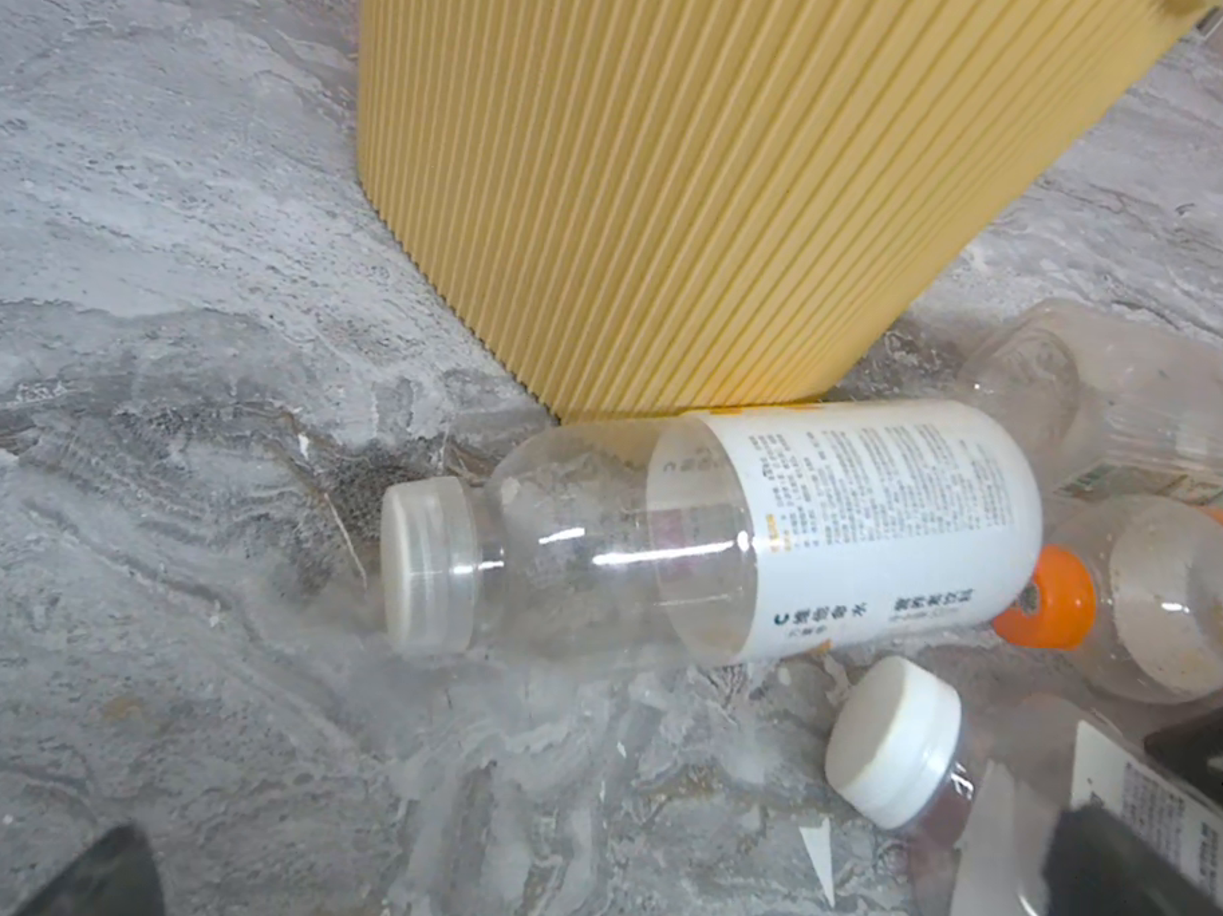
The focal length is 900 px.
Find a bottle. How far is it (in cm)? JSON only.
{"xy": [714, 536], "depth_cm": 22.7}
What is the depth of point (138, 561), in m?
0.235
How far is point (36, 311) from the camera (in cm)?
26.6
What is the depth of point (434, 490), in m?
0.219
